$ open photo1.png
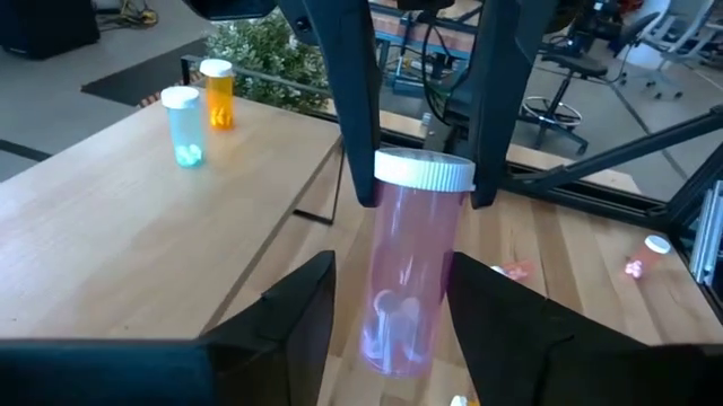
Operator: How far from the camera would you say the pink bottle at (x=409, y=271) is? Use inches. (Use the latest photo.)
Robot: 3.8 inches.
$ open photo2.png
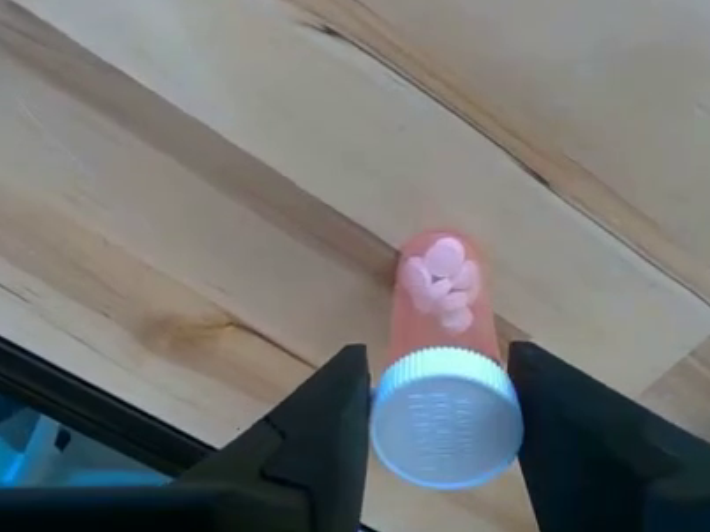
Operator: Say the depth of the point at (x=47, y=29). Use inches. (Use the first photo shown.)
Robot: 98.3 inches.
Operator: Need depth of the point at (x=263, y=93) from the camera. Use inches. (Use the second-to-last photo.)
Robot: 18.8 inches.
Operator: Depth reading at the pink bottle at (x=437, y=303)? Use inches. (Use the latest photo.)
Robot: 4.4 inches.
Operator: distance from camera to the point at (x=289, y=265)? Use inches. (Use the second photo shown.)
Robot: 6.2 inches.
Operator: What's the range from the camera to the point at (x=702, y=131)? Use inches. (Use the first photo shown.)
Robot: 19.8 inches.
